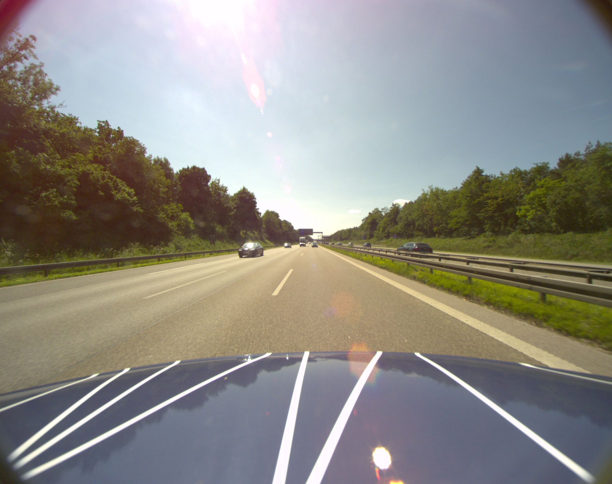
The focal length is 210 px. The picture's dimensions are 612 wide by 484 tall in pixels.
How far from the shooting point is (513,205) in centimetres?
3909

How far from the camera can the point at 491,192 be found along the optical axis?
3799 centimetres

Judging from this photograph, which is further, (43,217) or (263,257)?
(263,257)

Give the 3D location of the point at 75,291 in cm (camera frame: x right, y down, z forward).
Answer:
(-895, 181, 831)

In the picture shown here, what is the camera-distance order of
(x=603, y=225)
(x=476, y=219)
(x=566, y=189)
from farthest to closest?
(x=476, y=219) → (x=566, y=189) → (x=603, y=225)

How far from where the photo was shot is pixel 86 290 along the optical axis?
840 centimetres

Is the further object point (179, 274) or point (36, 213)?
point (36, 213)

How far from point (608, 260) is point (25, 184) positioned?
4682 centimetres

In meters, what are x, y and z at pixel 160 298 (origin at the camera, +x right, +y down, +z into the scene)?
(-4.67, 1.71, 6.84)

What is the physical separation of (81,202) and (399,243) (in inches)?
2655

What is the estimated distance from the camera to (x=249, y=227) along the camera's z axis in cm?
5650

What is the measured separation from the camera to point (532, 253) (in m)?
25.8

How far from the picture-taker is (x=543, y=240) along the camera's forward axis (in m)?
26.0

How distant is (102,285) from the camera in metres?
9.43

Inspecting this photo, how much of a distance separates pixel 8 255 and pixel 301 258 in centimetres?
1862

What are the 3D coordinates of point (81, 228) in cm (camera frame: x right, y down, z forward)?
(-1966, -137, 1868)

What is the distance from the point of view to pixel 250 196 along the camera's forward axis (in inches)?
2239

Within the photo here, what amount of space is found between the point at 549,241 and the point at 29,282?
44.1 meters

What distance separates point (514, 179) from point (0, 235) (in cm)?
5768

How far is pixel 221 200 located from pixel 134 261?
45.6m

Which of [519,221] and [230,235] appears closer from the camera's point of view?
[519,221]

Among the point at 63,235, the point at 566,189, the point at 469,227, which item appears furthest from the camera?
the point at 469,227

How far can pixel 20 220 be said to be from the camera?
15.1m
